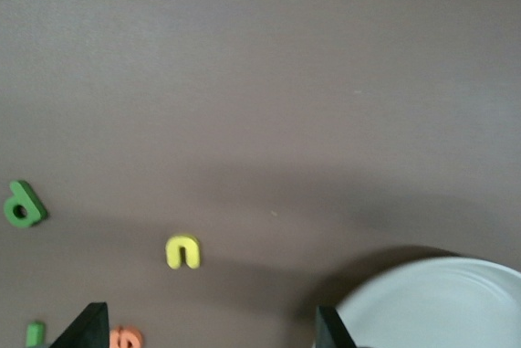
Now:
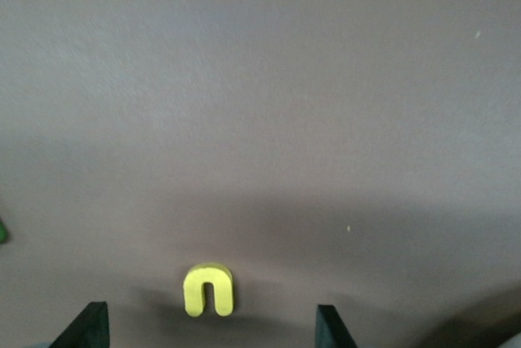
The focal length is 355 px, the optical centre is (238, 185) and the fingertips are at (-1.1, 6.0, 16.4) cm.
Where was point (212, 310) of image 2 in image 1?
[186, 265]
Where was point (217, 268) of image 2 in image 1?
[188, 237]
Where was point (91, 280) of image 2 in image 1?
[105, 244]
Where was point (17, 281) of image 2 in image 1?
[55, 245]
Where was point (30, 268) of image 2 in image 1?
[63, 236]
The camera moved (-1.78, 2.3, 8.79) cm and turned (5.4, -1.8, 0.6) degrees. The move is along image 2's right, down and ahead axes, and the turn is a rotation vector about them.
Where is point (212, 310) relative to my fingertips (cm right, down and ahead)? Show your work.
Same point in image 1: (186, 265)
Lens distortion: small
Corrected for the turn = (186, 265) rotated by (-5.4, 1.8, -0.6) degrees = (197, 301)
Shift in x = 197 − 212 = -15 px
Pixels from centre = 197 − 238 = -41 px
Depth = (focal length × move right − pixels from centre × move ahead) ÷ shift = (355 × (-1.78) − (-41) × 8.79) ÷ (-15) = (-631.9 − (-360.39)) ÷ (-15) = -271.51 ÷ (-15) = 18.1 cm
Right of the camera = (x − centre x) × depth ÷ focal length = (212 − 238) × 18.1 ÷ 355 = -1.3 cm
Down from the camera = (y − centre y) × depth ÷ focal length = (310 − 185) × 18.1 ÷ 355 = 6.4 cm
From the fingertips = (right, down, depth) − fingertips = (-1.3, 6.4, 18.1) − (-1.1, 6.0, 16.4) = (-0.2, 0.4, 1.7) cm
Between the fingers? no
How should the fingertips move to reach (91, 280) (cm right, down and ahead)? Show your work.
Same point in image 1: (105, 244)
Lens distortion: small
Corrected for the turn = (105, 244) rotated by (-5.4, 1.8, -0.6) degrees = (116, 280)
Shift in x = 116 − 91 = 25 px
Pixels from centre = 116 − 238 = -122 px
Depth = (focal length × move right − pixels from centre × move ahead) ÷ shift = (355 × (-1.78) − (-122) × 8.79) ÷ 25 = (-631.9 − (-1072.38)) ÷ 25 = 440.48 ÷ 25 = 17.6 cm
Right of the camera = (x − centre x) × depth ÷ focal length = (91 − 238) × 17.6 ÷ 355 = -7.3 cm
Down from the camera = (y − centre y) × depth ÷ focal length = (280 − 185) × 17.6 ÷ 355 = 4.7 cm
From the fingertips = (right, down, depth) − fingertips = (-7.3, 4.7, 17.6) − (-1.1, 6.0, 16.4) = (-6.2, -1.3, 1.2) cm
Between the fingers? no
